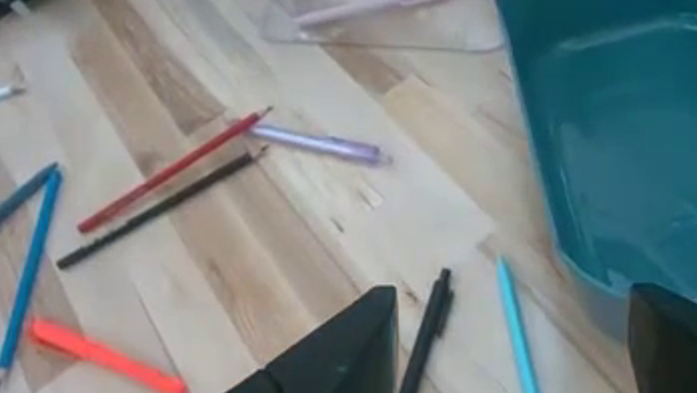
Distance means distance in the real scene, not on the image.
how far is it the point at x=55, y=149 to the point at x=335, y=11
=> ~26.2 cm.
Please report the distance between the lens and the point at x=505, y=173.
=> ~43.7 cm.
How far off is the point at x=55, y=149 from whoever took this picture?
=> ~58.6 cm.
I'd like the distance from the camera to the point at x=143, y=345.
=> ~46.1 cm.
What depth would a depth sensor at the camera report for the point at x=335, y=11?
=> ~56.7 cm.
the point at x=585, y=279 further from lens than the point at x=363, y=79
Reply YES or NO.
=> NO.
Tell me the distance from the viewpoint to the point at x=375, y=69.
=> ~52.2 cm.
